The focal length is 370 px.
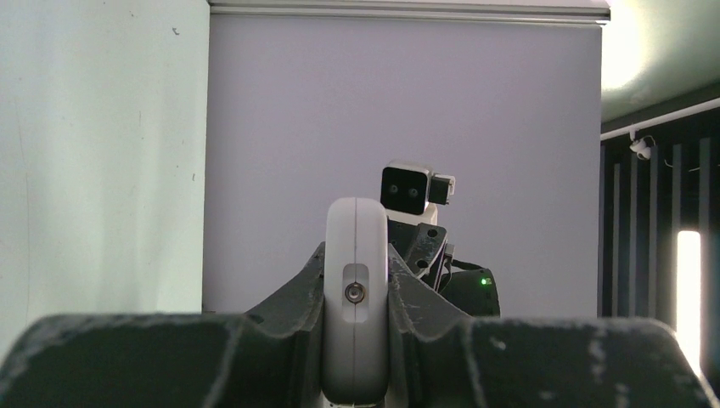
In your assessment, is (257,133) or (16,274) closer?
(16,274)

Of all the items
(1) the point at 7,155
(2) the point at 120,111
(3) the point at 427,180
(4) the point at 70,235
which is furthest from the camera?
(2) the point at 120,111

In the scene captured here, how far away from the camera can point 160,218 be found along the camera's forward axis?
2.058 ft

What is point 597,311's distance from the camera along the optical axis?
0.883 metres

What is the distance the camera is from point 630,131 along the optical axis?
7.038 feet

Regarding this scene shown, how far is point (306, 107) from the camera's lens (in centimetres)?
87.7

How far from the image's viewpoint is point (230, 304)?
0.869 meters

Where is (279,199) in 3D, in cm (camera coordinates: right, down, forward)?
(-19.8, -1.2, 87.3)

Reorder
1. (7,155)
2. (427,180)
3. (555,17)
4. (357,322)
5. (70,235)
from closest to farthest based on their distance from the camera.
(357,322)
(427,180)
(7,155)
(70,235)
(555,17)

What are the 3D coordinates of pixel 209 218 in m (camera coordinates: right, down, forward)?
(-0.367, 0.034, 0.870)

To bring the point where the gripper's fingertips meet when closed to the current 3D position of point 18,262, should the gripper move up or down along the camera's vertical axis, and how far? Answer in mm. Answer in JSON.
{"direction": "down", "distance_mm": 39}

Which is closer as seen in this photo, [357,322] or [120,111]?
[357,322]

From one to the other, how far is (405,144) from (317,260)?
78.5 centimetres

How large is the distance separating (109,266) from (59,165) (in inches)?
6.22

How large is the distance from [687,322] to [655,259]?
0.359 meters

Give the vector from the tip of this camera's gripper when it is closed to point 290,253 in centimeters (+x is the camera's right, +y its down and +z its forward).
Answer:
(-17.0, 9.8, 72.2)

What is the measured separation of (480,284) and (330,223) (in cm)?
28.0

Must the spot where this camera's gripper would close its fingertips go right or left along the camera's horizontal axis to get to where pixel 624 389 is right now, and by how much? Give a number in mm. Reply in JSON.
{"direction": "right", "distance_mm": 24}

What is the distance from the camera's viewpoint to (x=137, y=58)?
0.553m

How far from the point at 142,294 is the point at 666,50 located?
6.318ft

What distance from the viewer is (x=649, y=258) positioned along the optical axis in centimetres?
207.1

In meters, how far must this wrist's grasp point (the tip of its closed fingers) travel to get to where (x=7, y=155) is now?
0.404

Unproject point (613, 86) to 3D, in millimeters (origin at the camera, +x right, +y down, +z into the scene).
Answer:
(1261, -594, 1817)

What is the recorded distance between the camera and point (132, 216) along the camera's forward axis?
55.1 centimetres

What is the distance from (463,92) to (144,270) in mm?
765

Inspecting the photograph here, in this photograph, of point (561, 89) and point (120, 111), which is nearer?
point (120, 111)

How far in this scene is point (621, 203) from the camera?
2305mm
